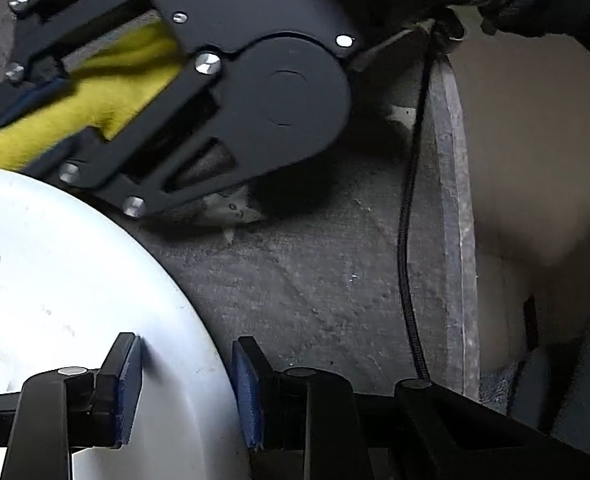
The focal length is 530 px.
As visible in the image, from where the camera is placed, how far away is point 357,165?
26.4 cm

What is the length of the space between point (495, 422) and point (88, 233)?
0.421ft

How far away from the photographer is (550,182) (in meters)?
1.392

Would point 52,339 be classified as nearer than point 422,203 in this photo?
Yes

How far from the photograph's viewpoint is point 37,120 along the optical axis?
0.177 meters

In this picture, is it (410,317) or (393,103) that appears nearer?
(410,317)

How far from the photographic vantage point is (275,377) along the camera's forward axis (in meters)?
0.116

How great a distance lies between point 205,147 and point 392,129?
0.473 ft

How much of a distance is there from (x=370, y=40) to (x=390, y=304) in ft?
0.364

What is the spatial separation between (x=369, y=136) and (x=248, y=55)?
0.125m

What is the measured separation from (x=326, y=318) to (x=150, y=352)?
8.5cm

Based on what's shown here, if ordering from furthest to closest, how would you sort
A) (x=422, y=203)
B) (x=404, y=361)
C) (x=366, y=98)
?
(x=366, y=98) → (x=422, y=203) → (x=404, y=361)

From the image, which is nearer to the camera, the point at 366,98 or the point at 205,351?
the point at 205,351

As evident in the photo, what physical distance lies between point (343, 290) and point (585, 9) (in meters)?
0.194

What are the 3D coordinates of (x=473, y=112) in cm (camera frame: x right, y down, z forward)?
(53.5, -36.2, 147.1)

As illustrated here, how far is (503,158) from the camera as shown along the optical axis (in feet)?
4.579

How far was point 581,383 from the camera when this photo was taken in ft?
0.796

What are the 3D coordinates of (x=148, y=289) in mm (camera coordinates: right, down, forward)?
(-43, 15, 154)

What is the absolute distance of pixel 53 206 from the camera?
15.8 cm

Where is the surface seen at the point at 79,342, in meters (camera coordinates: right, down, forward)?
(-0.069, 0.034, 0.161)

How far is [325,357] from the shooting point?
206mm

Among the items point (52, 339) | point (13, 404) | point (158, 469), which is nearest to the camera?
point (13, 404)

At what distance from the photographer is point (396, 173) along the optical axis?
266mm
